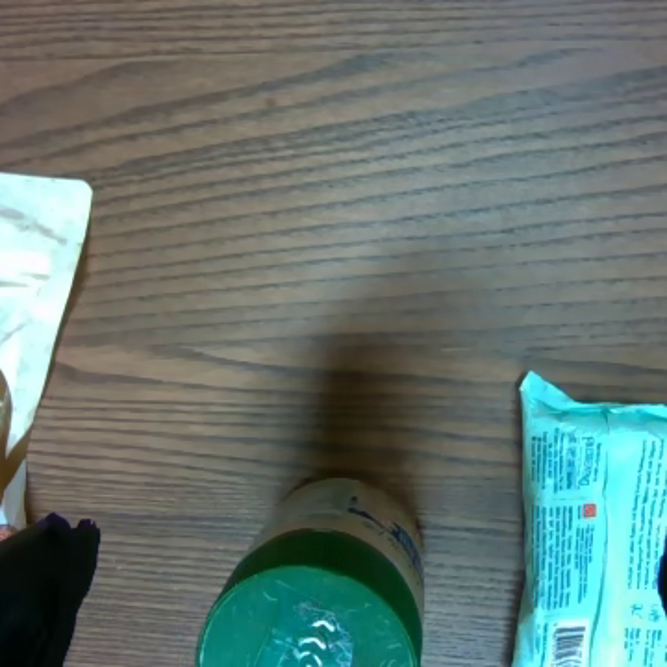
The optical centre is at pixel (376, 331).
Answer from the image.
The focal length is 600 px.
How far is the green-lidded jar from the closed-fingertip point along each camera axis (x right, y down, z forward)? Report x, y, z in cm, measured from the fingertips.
(-1.6, 4.1, 6.8)
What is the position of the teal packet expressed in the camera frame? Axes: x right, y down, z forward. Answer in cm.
(9.0, 4.8, 21.6)
